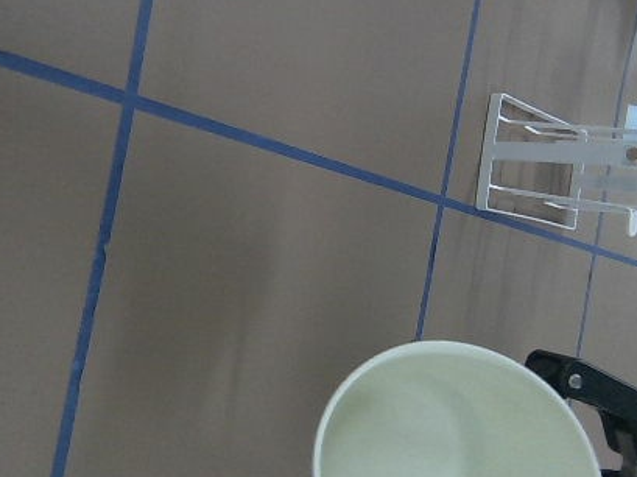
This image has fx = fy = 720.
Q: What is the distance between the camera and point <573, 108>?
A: ~91.1 cm.
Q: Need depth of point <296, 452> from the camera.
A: ~62.7 cm.
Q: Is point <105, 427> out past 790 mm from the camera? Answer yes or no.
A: No.
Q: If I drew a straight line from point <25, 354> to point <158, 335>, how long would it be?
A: ~9.8 cm.
